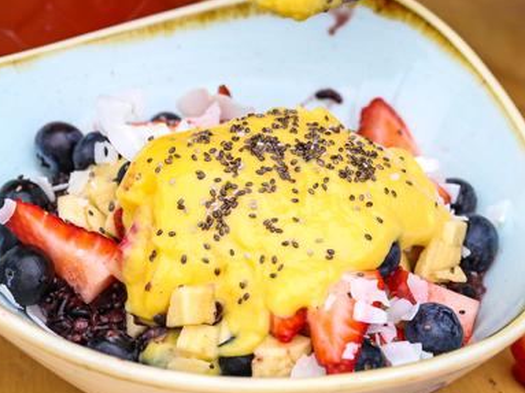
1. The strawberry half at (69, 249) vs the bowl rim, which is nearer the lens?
The bowl rim
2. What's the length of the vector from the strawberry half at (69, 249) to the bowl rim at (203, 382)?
8.1 cm
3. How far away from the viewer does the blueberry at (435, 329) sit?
45.0 cm
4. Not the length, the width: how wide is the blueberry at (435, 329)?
1.5 cm
